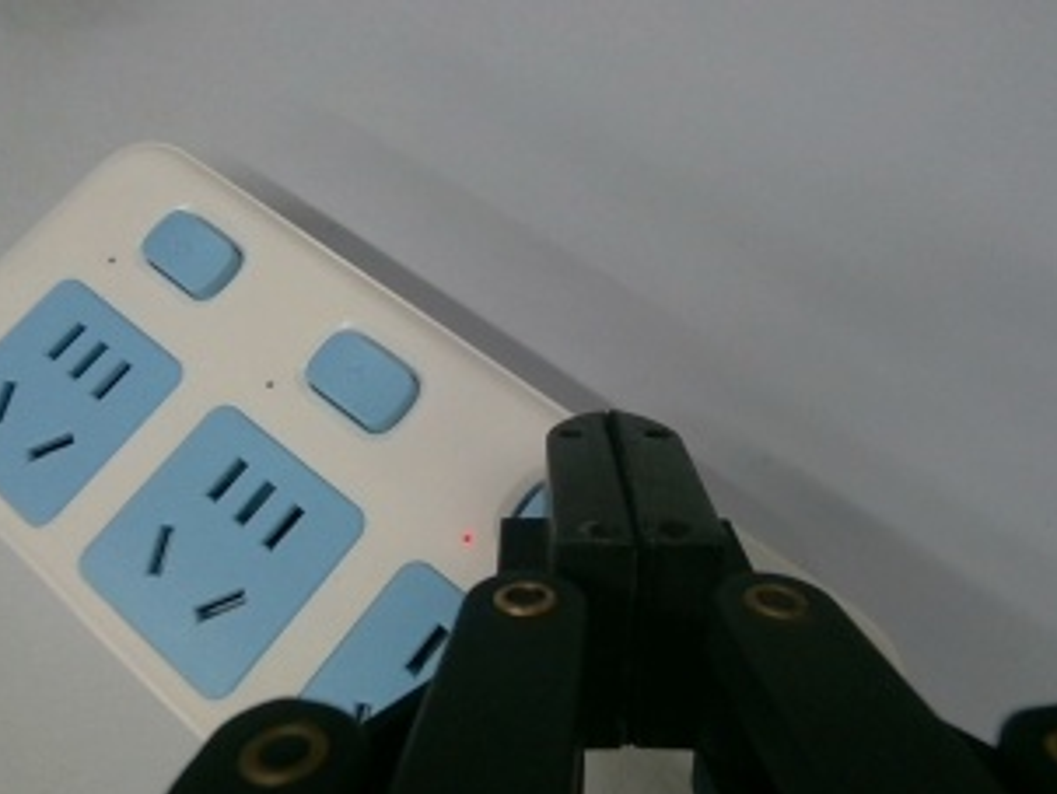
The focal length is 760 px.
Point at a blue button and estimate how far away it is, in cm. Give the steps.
Location: (190, 253)
Edge pixels: (171, 280), (212, 228)
Apparent span = √((212 - 171)² + (280 - 228)²) = 66 px
Actual span ≈ 1.2 cm
Depth = focal length · actual span / apparent span = 760 · 1.2 / 66 = 13.8 cm
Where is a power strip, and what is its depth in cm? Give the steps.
Location: (232, 442)
Edge pixels: (73, 608), (390, 292)
Apparent span = √((390 - 73)² + (608 - 292)²) = 448 px
Actual span ≈ 6.9 cm
Depth = focal length · actual span / apparent span = 760 · 6.9 / 448 = 11.7 cm
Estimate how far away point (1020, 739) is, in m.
0.06
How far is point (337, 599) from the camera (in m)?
0.11
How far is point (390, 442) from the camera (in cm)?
11.7
